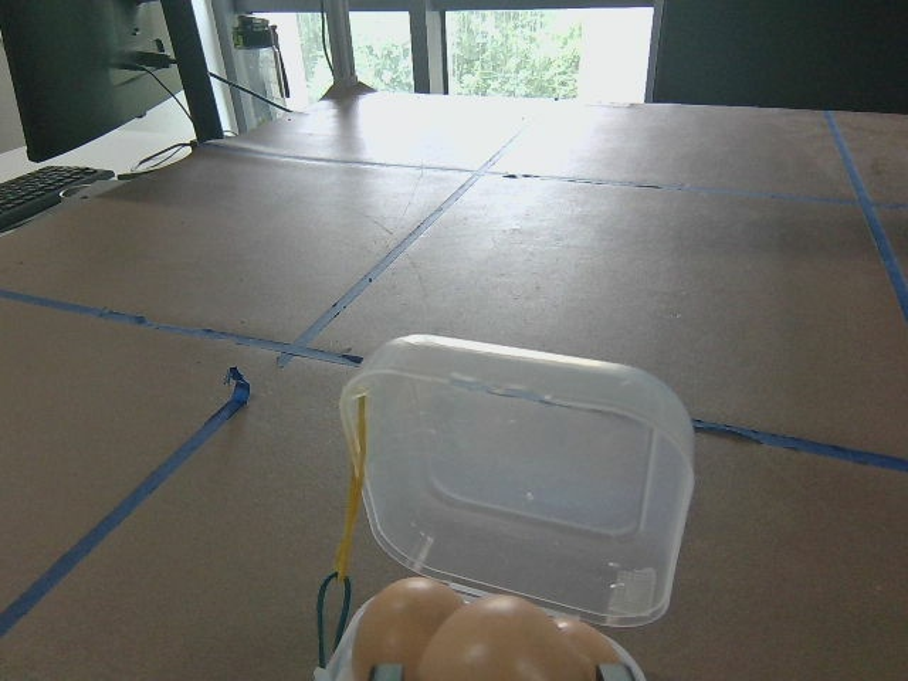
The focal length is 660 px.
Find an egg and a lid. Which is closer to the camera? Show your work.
Egg: at (500, 637), depth ≈ 15.3 cm
Lid: at (531, 474), depth ≈ 24.5 cm
Compare the depths: 15.3 < 24.5
Closer to the camera: egg
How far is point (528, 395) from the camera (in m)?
0.18
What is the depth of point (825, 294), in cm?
48.9
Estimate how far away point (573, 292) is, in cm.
50.8
